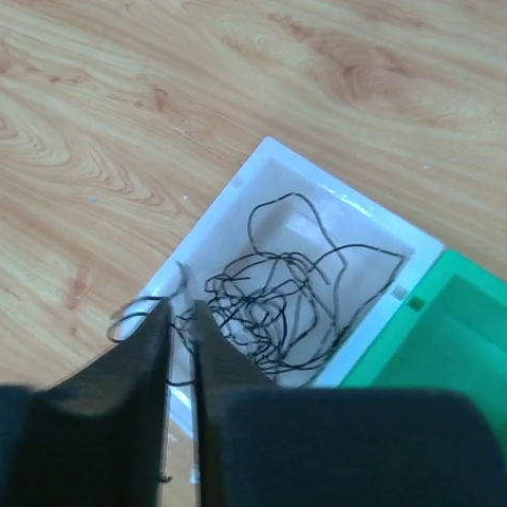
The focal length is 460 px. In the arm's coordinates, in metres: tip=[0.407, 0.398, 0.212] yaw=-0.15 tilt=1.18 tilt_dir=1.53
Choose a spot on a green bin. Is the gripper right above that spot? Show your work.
Green bin: pixel (471, 340)
Going straight down, the gripper lands at: (258, 354)
Error right in the picture ≈ 0.140 m
Error up in the picture ≈ 0.006 m
Picture right, in the arm's axes = (cos(yaw), sin(yaw)) = (cos(-0.15), sin(-0.15)) = (0.989, -0.149)
Picture up, in the arm's axes = (-sin(yaw), cos(yaw)) = (0.149, 0.989)
Move = error right × picture right + error up × picture up = 0.140 × (0.989, -0.149) + 0.006 × (0.149, 0.989) = (0.139, -0.015) m
Target = tip + move = (0.407, 0.398) + (0.139, -0.015) = (0.546, 0.383) m
Length of the move = √(0.139² + (-0.015)²) = 0.140 m
Lined up (within 0.02 m)? 0.140 ≥ 0.02, so no
